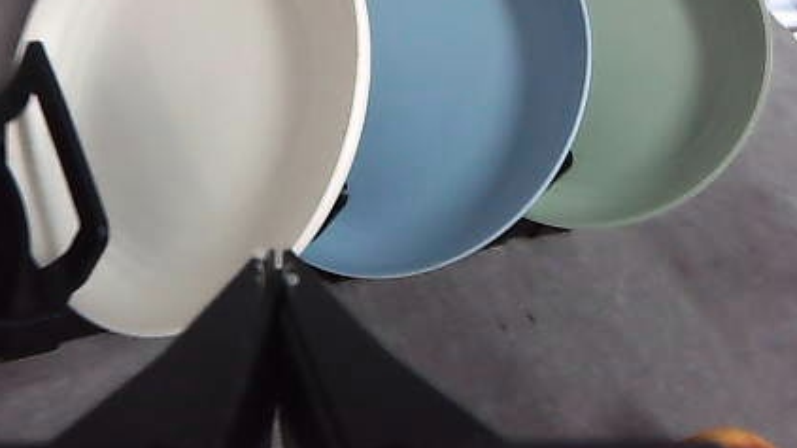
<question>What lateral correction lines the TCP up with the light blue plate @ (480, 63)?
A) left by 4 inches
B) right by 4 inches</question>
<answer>B) right by 4 inches</answer>
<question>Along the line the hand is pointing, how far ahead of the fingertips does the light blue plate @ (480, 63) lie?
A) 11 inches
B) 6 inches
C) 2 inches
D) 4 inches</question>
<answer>A) 11 inches</answer>
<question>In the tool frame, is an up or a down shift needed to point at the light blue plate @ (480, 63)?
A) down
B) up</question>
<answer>A) down</answer>
